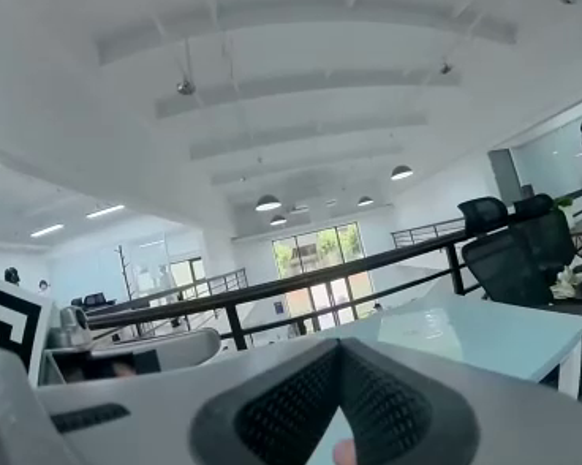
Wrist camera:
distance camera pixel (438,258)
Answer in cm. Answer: 590.6cm
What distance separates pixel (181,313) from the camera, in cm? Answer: 130.9cm
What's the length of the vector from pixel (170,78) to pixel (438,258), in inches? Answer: 284.9in
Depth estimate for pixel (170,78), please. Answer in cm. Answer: 280.9cm
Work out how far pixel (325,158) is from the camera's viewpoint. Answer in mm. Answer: 5973mm
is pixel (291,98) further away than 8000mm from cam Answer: No
